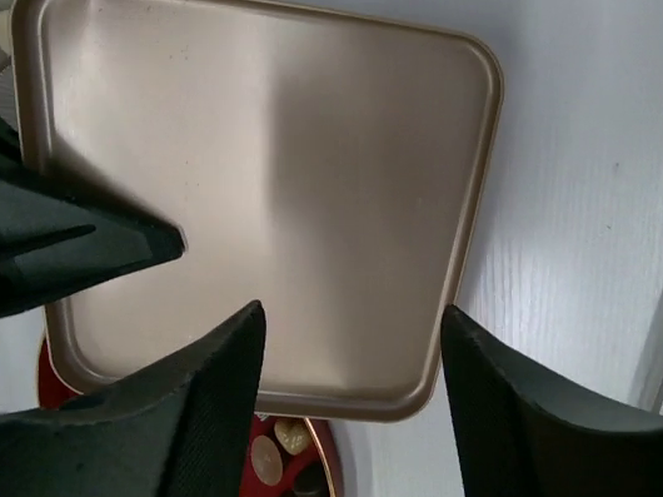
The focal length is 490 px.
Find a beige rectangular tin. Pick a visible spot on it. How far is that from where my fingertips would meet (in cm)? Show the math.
Where the fingertips would meet: pixel (351, 314), depth ≈ 14.9 cm
Beige rectangular tin: pixel (313, 143), depth ≈ 19.9 cm
Forward = object depth - fingertip depth = 19.9 - 14.9 = 5.0 cm
Right of the fingertips ≈ -1.7 cm
Down from the fingertips ≈ -6.3 cm
Straight-line distance = sqrt(forward^2 + right^2 + down^2) = sqrt(5.0^2 + (-1.7)^2 + (-6.3)^2) = 8.2 cm
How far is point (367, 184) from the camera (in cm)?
20.5
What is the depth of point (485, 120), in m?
0.196
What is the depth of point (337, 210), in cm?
20.9
